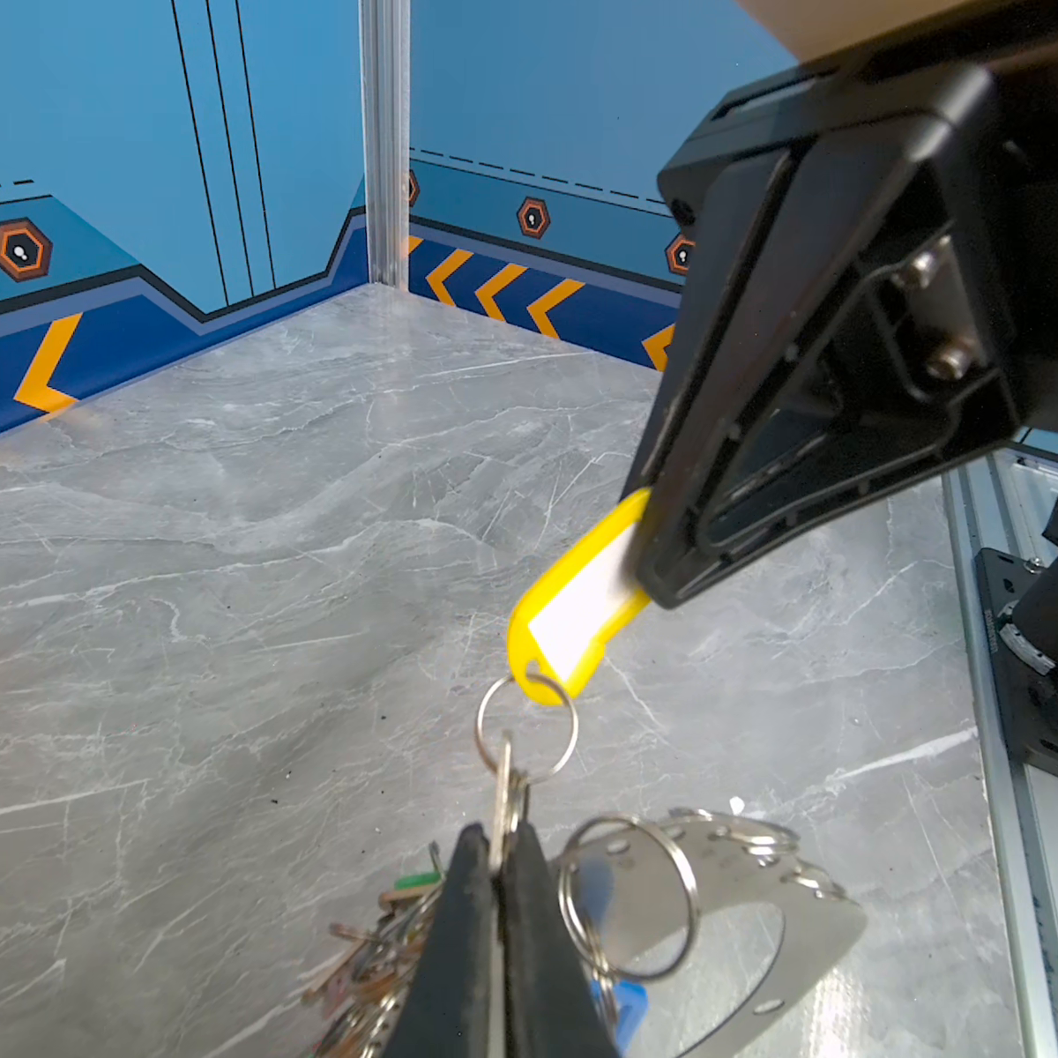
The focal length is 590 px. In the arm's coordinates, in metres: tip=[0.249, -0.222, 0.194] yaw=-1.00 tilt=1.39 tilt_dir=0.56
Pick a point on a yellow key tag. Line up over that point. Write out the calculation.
Yellow key tag: pixel (586, 597)
Going straight down, the gripper lands: below the picture
Offset right in the picture: about 0.017 m
Offset up in the picture: about 0.040 m
Picture right, in the arm's axes = (cos(yaw), sin(yaw)) = (cos(-1.00), sin(-1.00)) = (0.540, -0.841)
Picture up, in the arm's axes = (-sin(yaw), cos(yaw)) = (0.841, 0.540)
Move = offset right * picture right + offset up * picture up = 0.017 * (0.540, -0.841) + 0.040 * (0.841, 0.540) = (0.043, 0.007) m
Target = tip + move = (0.249, -0.222) + (0.043, 0.007) = (0.292, -0.215) m
Distance to move = sqrt(0.043^2 + 0.007^2) = 0.044 m
Already lined up (within 0.02 m)? 0.044 >= 0.02, so no
